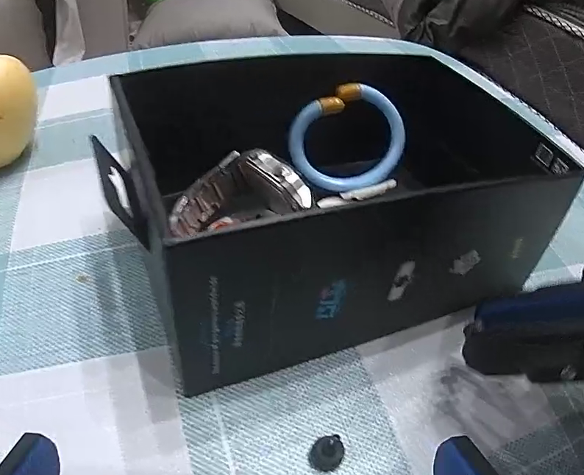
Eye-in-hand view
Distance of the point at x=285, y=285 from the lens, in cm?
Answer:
12.7 centimeters
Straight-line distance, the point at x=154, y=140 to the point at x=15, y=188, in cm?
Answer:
10.1 centimeters
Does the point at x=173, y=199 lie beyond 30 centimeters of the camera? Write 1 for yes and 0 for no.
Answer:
0
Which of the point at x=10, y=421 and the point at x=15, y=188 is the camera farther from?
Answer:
The point at x=15, y=188
